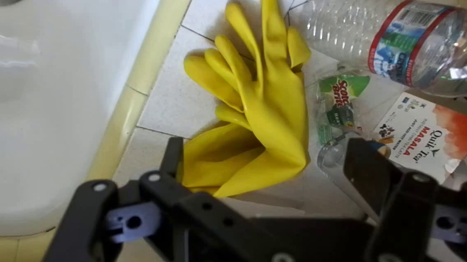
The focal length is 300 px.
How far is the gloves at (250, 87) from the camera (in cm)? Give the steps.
Actual size ~ 10.3 cm
Endpoints: (201, 87), (304, 88)
Size in the image = sqrt((304 - 201)**2 + (88 - 87)**2) = 103 px
Depth = focal length * actual size / size in the image = 300 * 10.3 / 103 = 30.0 cm
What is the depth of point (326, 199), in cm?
55.2
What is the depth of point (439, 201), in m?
0.108
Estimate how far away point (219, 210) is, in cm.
9.0
